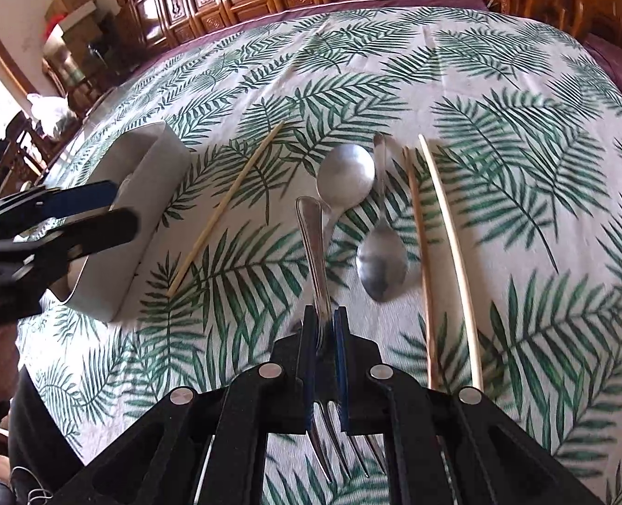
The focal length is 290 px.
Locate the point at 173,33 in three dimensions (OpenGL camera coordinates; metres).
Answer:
(-0.810, 1.243, -1.126)

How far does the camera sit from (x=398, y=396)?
0.07 m

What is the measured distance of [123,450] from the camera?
45mm

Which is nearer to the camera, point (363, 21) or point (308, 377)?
point (308, 377)

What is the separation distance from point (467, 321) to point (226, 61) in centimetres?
54.2

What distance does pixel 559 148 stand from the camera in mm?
165

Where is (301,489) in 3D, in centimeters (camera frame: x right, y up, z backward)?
(-0.7, -13.6, -12.2)

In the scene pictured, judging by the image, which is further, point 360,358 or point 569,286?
point 569,286

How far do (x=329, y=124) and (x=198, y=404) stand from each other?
24.5 centimetres

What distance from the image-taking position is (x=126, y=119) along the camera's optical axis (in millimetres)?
467

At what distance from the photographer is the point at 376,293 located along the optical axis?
6.40 inches

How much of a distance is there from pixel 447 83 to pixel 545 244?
0.20 metres

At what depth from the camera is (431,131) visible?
0.686 feet

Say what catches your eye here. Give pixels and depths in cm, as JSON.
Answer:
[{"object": "round tabletop", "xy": [534, 86], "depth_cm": 20.3}]

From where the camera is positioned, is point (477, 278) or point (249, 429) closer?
point (249, 429)

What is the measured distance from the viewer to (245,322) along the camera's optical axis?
0.592 feet

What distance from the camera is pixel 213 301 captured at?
0.20 meters

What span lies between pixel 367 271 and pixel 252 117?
228mm
